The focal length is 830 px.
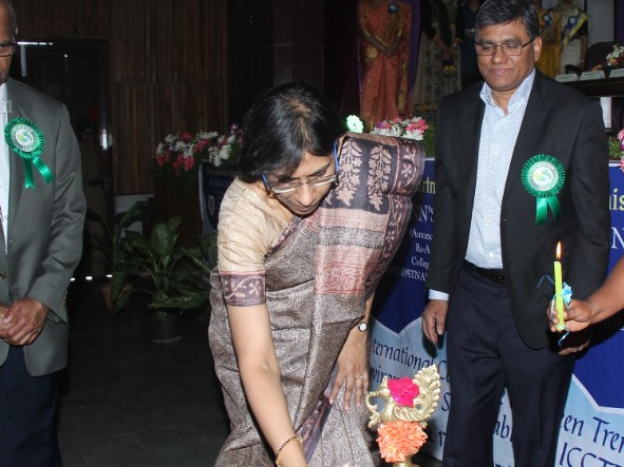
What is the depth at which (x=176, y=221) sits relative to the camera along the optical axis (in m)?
6.37

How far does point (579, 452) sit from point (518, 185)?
1.09 m

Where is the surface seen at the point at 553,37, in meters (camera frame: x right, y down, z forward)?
(2.50, -2.04, 8.39)

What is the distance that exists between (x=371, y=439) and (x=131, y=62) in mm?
8157

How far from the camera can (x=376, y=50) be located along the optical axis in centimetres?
862

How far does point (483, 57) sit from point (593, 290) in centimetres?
82

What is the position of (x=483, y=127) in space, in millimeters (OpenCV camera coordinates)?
(569, -355, 2712)

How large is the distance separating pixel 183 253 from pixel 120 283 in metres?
0.66

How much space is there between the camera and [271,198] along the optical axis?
188cm

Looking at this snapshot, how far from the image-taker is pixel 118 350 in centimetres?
586

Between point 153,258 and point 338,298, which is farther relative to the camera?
point 153,258

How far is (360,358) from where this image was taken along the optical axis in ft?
6.73

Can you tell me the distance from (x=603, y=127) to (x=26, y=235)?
180cm

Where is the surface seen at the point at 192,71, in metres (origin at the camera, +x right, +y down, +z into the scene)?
(-1.38, -1.89, 9.80)

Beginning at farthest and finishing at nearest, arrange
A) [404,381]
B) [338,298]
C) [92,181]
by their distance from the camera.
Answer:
[92,181], [338,298], [404,381]

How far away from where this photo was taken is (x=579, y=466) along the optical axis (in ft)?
9.64

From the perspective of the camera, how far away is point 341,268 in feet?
6.16

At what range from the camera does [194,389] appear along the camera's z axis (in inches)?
195

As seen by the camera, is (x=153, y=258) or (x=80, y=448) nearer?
(x=80, y=448)

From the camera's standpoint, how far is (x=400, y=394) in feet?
4.21

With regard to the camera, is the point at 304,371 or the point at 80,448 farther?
the point at 80,448

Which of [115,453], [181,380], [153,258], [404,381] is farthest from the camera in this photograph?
[153,258]

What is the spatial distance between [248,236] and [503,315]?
3.68 ft
